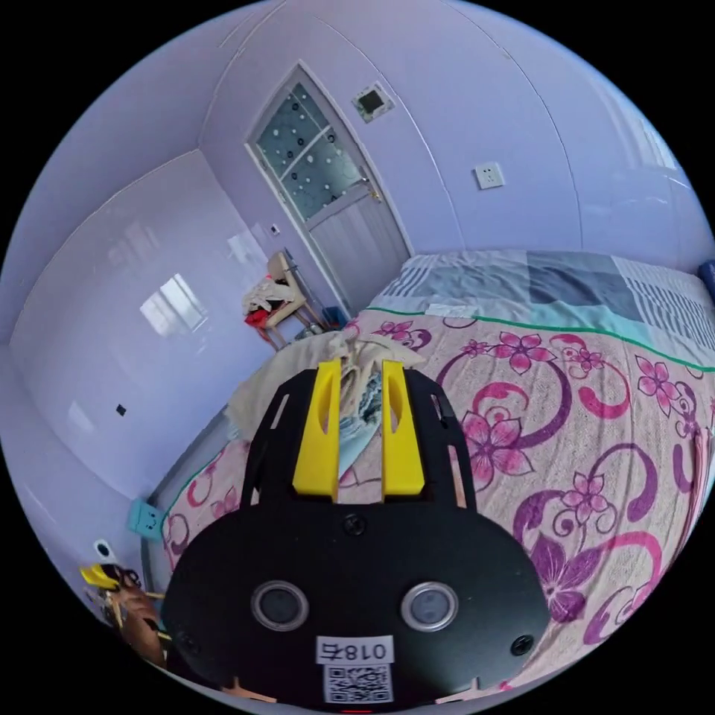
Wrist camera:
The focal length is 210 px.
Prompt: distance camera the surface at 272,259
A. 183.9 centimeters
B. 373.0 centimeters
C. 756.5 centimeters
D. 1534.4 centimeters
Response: A.

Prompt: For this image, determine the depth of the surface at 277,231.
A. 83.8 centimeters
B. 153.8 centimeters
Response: B.

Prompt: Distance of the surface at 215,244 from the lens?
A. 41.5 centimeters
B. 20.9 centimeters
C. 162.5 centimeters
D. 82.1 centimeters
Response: C.

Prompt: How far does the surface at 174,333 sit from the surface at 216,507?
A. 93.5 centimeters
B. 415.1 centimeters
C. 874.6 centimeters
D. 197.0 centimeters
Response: D.

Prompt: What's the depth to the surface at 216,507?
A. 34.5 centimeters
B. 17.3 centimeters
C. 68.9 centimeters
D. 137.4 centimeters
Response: A.

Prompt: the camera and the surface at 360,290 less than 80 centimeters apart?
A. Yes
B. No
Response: B.

